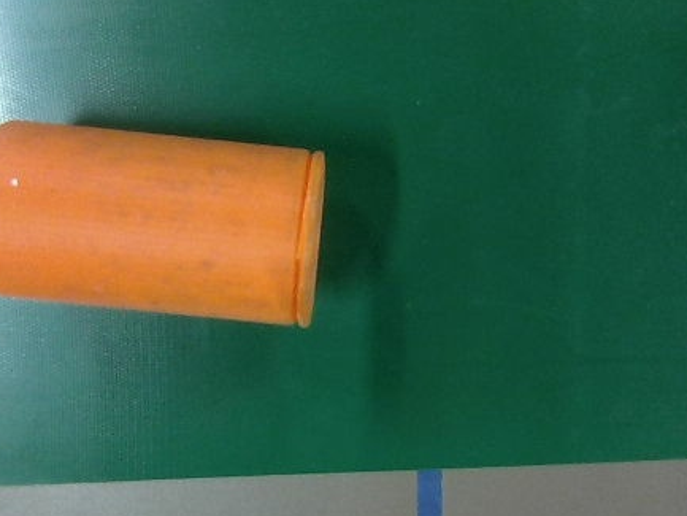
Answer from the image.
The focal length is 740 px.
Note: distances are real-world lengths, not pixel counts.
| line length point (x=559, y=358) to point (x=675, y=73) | 8.6cm. |
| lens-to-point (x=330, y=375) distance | 21.6cm. |
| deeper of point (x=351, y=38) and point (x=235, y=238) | Point (x=351, y=38). |
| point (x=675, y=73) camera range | 20.7cm. |
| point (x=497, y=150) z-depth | 20.9cm. |
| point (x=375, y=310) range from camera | 21.4cm. |
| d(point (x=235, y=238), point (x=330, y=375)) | 6.0cm. |
